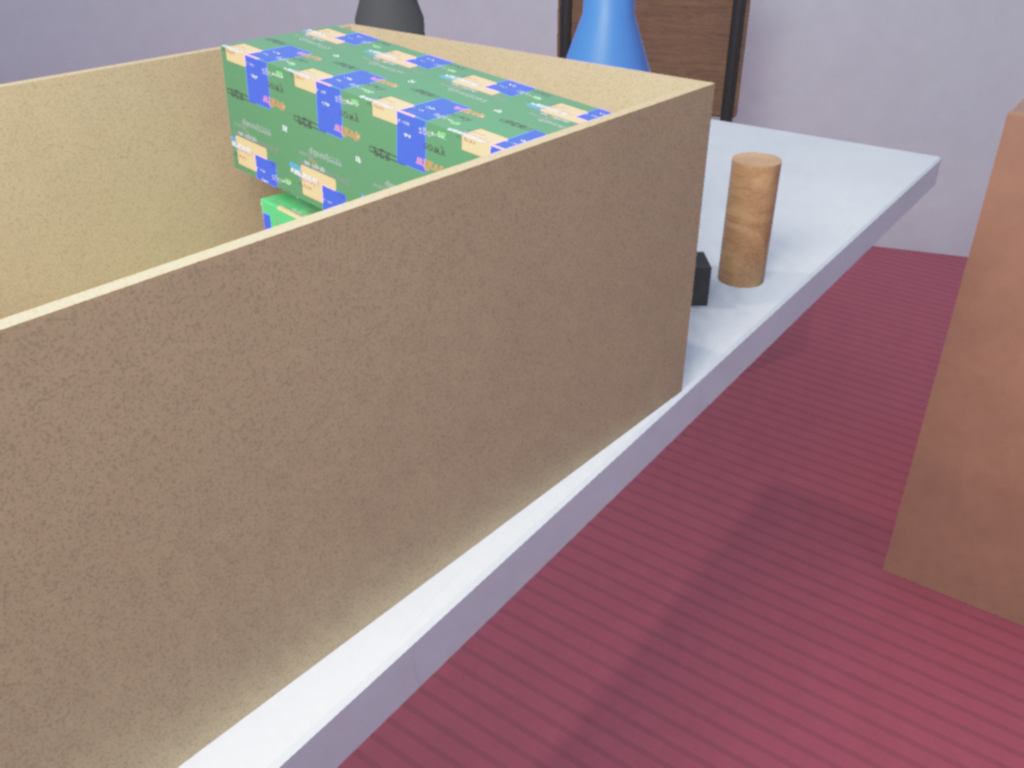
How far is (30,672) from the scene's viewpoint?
0.248 meters

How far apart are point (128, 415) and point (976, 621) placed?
4.856ft

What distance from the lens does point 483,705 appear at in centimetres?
128.0

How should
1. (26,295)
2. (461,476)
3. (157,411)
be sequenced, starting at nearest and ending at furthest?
(157,411), (461,476), (26,295)

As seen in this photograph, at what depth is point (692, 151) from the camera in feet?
1.412

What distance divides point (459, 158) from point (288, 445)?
0.159 metres

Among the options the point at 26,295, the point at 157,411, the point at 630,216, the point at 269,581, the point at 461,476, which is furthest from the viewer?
the point at 26,295

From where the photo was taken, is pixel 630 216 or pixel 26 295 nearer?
pixel 630 216

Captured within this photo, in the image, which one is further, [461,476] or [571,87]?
[571,87]

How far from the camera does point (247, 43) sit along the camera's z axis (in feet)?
1.564

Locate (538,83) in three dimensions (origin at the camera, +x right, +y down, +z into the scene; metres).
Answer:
(0.014, -0.162, 0.486)

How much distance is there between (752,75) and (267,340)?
261.6 centimetres

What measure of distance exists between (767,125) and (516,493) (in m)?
2.512

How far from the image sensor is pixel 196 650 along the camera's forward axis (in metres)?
0.293

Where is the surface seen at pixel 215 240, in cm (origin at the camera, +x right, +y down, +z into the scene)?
(-17.8, -8.6, 54.2)

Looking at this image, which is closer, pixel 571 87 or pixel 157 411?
pixel 157 411

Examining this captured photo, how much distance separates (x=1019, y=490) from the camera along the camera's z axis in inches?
51.70

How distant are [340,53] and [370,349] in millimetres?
234

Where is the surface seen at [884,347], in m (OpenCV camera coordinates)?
(0.901, -0.088, 2.183)

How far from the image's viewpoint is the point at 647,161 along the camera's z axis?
0.403 m

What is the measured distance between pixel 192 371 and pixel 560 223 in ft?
0.555

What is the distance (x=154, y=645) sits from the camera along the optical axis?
279 mm

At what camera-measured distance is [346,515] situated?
327 mm
